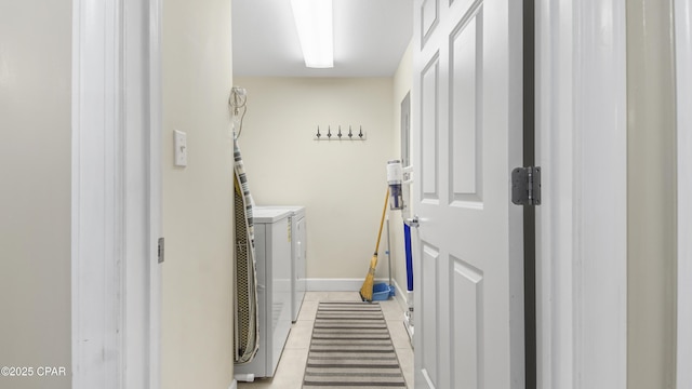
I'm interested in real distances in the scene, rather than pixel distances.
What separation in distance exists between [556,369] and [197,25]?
4.81 ft

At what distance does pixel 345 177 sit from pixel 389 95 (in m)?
0.97

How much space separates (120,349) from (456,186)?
0.97 meters

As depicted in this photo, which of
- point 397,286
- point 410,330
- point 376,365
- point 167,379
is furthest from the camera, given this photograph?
point 397,286

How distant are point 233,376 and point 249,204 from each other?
0.85 meters

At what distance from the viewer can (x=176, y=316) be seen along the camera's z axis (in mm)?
1169

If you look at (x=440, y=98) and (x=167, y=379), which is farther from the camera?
(x=440, y=98)

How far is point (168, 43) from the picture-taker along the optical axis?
1.11 metres

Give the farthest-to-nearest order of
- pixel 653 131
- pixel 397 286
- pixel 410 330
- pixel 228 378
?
pixel 397 286 → pixel 410 330 → pixel 228 378 → pixel 653 131

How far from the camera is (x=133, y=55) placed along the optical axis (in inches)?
30.4

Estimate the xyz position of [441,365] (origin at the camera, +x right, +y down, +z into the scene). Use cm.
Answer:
(34, 61, 136)

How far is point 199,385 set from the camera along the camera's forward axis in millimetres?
1383

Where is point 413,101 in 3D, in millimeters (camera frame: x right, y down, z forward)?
(307, -425, 1751)

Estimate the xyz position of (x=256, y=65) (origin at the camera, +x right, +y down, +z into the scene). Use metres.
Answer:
(-0.84, -1.21, 3.60)

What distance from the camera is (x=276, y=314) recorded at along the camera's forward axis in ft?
7.31

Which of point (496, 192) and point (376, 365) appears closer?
point (496, 192)

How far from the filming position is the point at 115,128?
74 cm

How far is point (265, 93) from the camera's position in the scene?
13.0 feet

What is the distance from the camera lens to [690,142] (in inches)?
23.3

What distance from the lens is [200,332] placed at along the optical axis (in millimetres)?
1395

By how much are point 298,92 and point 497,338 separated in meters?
3.45

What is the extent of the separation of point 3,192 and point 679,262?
1236 millimetres
